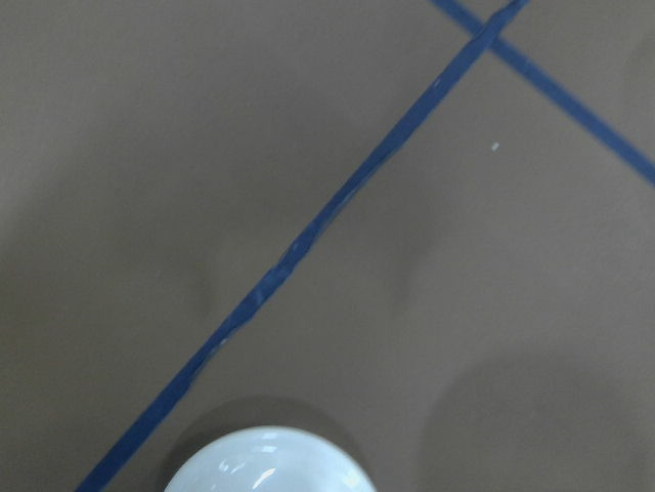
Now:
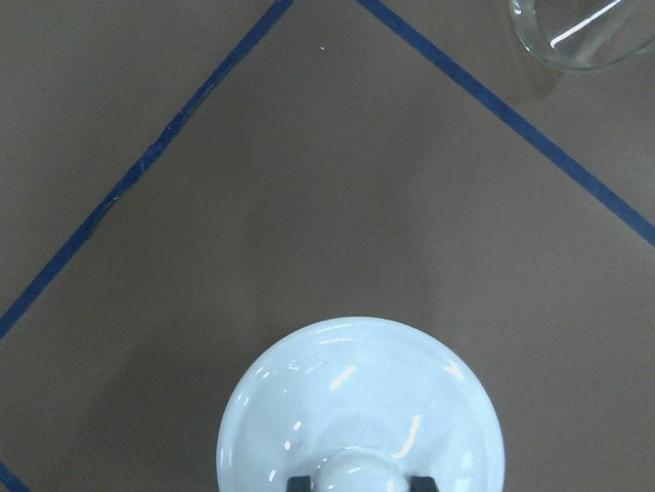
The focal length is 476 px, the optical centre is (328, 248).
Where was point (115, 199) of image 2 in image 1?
[221, 342]
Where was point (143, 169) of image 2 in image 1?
[261, 302]
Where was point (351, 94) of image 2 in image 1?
[533, 207]
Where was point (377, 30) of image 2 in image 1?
[562, 126]
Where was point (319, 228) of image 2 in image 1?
[496, 380]
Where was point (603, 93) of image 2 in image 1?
out of view
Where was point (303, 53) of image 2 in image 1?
[470, 153]
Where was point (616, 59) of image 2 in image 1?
out of view
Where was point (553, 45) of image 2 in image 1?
out of view
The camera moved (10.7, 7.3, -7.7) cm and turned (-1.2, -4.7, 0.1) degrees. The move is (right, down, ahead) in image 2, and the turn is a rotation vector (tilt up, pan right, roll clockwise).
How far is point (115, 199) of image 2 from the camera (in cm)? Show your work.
Match in image 1: (221, 342)
Lens distortion: small
Corrected for the turn = (221, 342) rotated by (1.2, 4.7, -0.1) degrees = (262, 331)
Parallax in x = 262 - 115 = 147 px
Pixels from centre = 262 - 328 = -66 px
Depth = (focal length * move right - pixels from centre * move ahead) / parallax = (476 * 10.7 - (-66) * (-7.7)) / 147 = (5093.2 - 508.2) / 147 = 4585 / 147 = 31.2 cm
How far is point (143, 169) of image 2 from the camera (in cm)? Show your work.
Match in image 1: (261, 302)
Lens distortion: small
Corrected for the turn = (261, 302) rotated by (1.2, 4.7, -0.1) degrees = (301, 292)
Parallax in x = 301 - 143 = 158 px
Pixels from centre = 301 - 328 = -27 px
Depth = (focal length * move right - pixels from centre * move ahead) / parallax = (476 * 10.7 - (-27) * (-7.7)) / 158 = (5093.2 - 207.9) / 158 = 4885.3 / 158 = 30.9 cm
